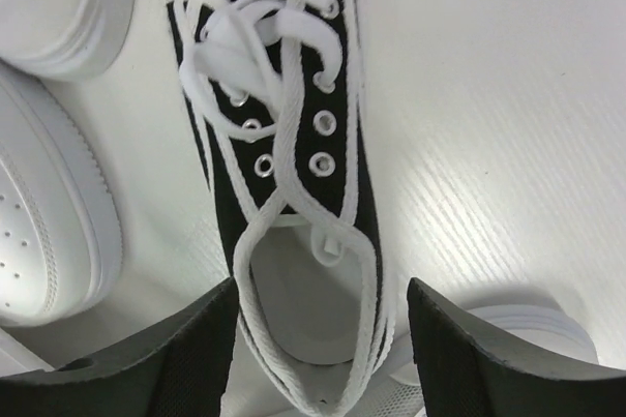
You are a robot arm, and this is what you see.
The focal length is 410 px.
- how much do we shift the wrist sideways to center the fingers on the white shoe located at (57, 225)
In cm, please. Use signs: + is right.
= -12.8
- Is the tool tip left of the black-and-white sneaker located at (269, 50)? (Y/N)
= N
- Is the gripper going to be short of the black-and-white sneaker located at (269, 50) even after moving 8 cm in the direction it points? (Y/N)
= N
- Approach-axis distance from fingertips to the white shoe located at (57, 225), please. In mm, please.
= 48
